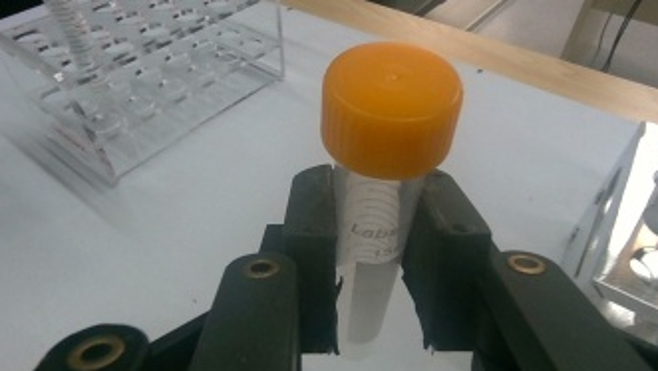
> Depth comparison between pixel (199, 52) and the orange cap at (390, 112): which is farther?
Pixel (199, 52).
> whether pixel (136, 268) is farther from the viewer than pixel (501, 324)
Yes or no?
Yes.
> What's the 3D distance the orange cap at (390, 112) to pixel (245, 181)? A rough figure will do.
Around 22 centimetres.
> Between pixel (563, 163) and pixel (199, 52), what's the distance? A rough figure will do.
Around 25 centimetres.
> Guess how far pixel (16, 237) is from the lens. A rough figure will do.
Around 24 centimetres.
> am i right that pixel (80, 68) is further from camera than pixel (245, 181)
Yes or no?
No.
